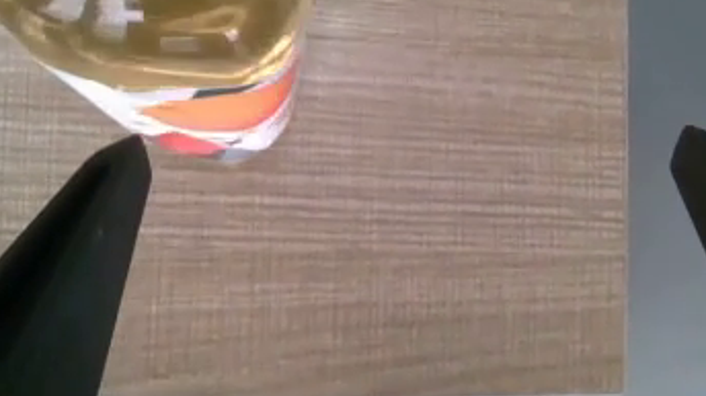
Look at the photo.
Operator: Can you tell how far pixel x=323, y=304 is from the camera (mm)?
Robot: Close to 264 mm.
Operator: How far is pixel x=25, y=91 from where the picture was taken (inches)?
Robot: Looks like 9.8 in.
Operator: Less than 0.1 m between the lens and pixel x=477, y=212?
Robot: No.
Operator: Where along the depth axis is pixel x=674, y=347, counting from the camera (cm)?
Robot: About 117.2 cm.
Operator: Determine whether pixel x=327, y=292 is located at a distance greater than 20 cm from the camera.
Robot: Yes.
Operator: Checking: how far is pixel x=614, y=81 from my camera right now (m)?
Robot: Close to 0.291 m.
